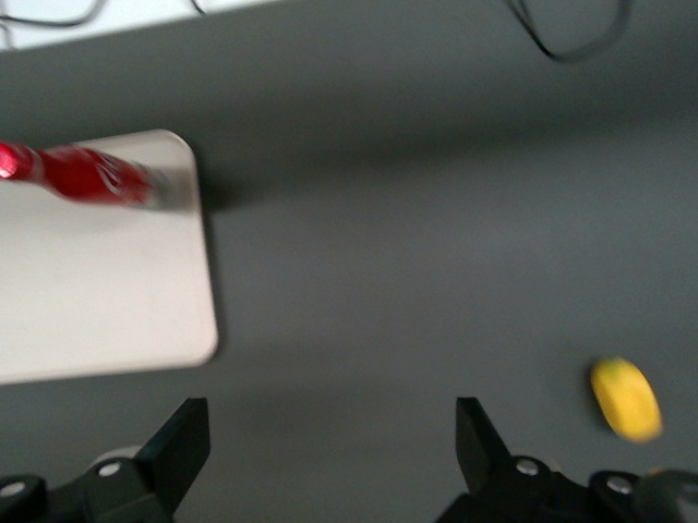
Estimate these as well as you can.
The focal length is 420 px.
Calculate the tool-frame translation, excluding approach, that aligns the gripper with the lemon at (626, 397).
29 centimeters right and 12 centimeters down

